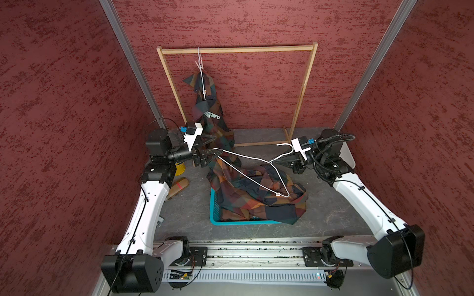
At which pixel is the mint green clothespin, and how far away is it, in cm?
(208, 114), 70.1 cm
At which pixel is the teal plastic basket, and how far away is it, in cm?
(215, 211), 80.9 cm
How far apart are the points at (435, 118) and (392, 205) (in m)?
0.402
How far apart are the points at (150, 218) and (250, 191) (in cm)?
46.1
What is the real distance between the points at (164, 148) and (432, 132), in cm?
91.4
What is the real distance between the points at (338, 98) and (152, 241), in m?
1.148
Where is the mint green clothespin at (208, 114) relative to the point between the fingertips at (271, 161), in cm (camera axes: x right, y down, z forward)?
-23.4, -17.6, 8.3
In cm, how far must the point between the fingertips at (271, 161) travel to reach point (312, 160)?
13.6
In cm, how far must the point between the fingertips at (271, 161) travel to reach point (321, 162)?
15.9
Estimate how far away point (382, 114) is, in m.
0.872
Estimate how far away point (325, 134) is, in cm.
56.3
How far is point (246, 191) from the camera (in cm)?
82.5
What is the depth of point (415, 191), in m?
0.696
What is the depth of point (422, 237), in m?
0.402
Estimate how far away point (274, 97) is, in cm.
105.2
